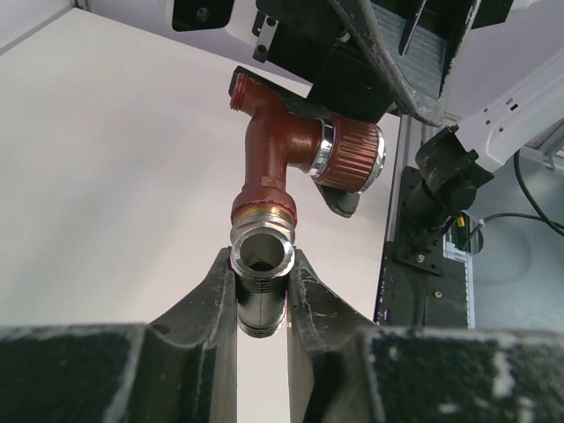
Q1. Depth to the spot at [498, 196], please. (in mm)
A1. 669mm

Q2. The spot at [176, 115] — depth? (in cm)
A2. 62.8cm

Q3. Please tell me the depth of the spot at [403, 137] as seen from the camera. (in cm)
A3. 71.5cm

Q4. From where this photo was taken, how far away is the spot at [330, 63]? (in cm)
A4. 22.9cm

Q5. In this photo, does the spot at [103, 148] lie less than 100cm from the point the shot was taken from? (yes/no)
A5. yes

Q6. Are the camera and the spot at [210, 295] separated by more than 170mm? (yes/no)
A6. no

